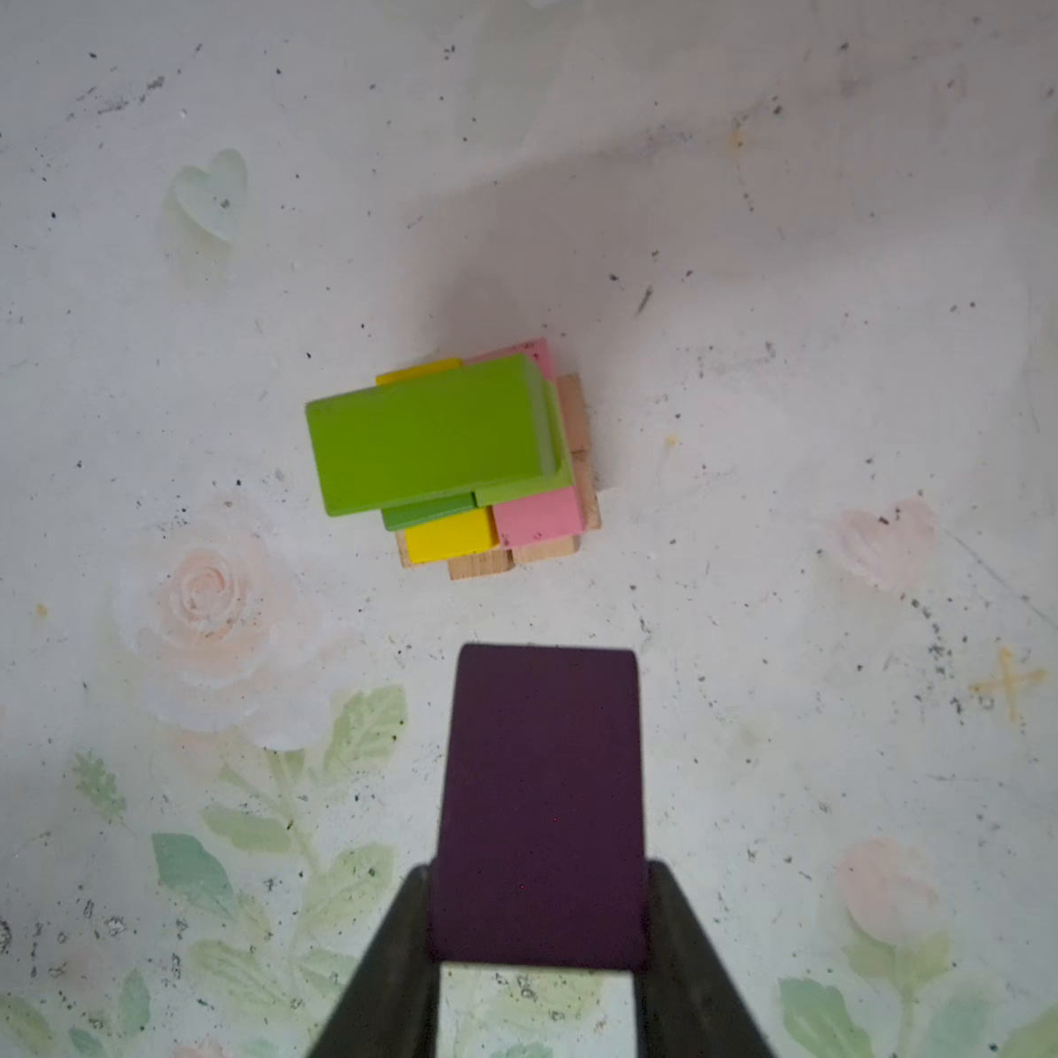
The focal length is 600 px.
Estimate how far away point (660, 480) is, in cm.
23.3
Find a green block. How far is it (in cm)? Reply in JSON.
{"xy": [444, 435], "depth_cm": 15.3}
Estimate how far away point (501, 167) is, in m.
0.23
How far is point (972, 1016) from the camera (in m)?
0.24
